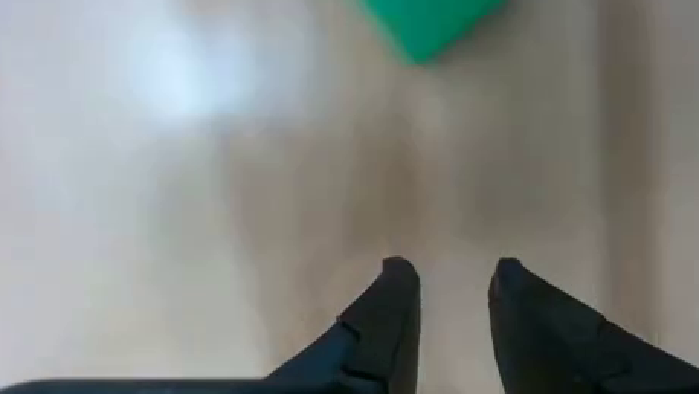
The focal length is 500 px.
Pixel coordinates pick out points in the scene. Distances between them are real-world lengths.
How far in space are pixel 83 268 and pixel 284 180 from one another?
5.3 centimetres

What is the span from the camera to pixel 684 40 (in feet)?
0.34

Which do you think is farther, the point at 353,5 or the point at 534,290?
the point at 353,5

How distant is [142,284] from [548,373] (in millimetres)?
97

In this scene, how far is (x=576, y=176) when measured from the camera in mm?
113

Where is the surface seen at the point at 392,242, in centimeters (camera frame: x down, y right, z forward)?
(1.1, 1.1, 12.0)

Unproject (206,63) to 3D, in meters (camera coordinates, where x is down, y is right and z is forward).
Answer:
(-0.029, -0.030, 0.110)

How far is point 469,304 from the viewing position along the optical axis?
0.12 meters

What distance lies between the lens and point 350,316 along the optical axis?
0.08 m

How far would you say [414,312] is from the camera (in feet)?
0.26

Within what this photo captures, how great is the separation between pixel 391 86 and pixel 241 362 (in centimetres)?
7.9

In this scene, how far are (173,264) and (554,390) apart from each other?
3.62 inches

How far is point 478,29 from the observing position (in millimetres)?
105

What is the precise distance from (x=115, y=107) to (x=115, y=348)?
0.199 ft

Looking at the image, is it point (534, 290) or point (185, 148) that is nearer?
point (534, 290)

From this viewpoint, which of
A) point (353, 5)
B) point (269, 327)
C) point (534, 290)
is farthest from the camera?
point (269, 327)

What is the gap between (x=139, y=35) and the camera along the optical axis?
0.356 feet

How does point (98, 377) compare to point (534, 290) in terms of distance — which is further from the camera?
point (98, 377)

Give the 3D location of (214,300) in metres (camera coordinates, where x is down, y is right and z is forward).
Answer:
(0.025, -0.033, 0.126)

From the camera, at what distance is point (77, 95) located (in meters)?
0.11

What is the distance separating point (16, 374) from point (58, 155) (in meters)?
0.06

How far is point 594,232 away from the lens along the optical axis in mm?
117

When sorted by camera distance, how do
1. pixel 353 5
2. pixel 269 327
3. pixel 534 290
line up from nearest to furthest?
1. pixel 534 290
2. pixel 353 5
3. pixel 269 327
